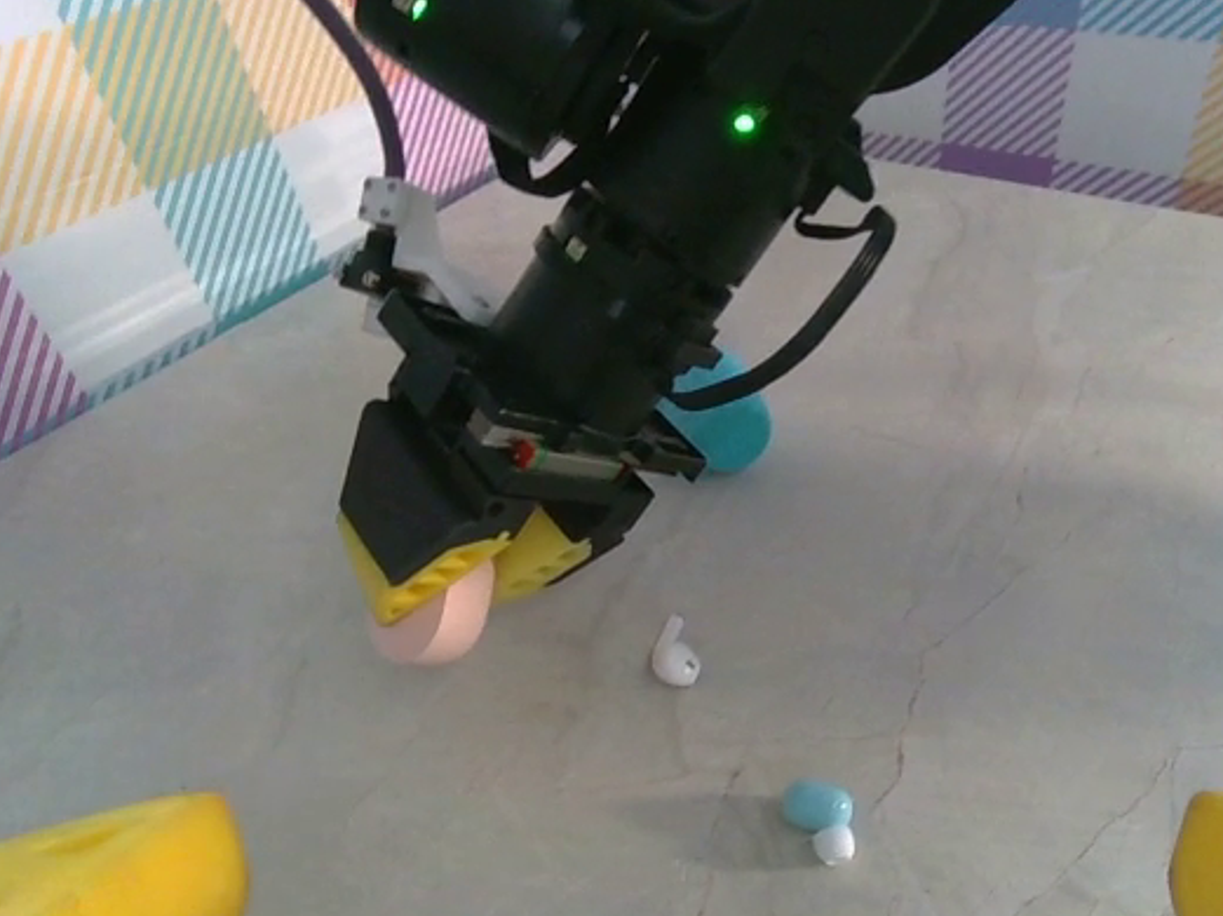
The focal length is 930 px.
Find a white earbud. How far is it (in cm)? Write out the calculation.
Pixel: (674, 656)
Opposite edges: (662, 633), (684, 687)
Span in the image = √((684 - 662)² + (687 - 633)²) = 58 px
Actual span ≈ 2.2 cm
Depth = focal length · actual span / span in the image = 930 · 2.2 / 58 = 35.3 cm
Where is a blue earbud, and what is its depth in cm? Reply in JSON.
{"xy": [811, 804], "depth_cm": 28.1}
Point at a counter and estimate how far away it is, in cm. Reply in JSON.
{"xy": [1137, 520], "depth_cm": 37.5}
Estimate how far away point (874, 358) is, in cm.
47.7
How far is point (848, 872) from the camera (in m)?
0.28
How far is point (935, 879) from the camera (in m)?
0.27
